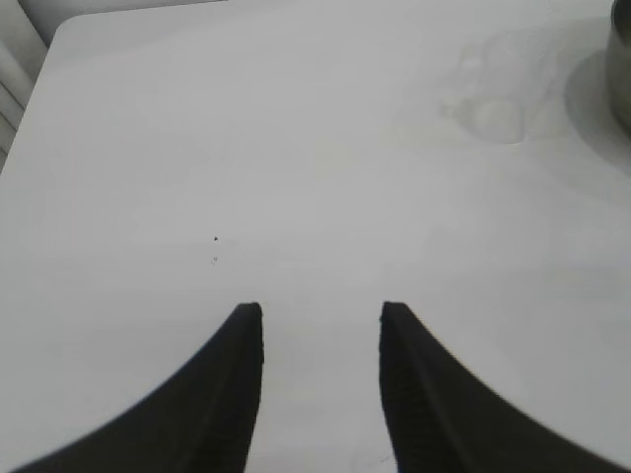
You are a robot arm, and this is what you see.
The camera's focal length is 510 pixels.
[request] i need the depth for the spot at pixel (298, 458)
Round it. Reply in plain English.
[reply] Around 32 cm.
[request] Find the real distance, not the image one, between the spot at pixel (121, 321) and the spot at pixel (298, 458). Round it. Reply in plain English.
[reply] The distance is about 16 cm.
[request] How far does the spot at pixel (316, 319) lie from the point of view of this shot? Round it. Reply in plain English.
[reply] Around 37 cm.
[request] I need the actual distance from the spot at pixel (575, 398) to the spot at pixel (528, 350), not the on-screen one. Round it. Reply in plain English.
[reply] Straight line: 4 cm.
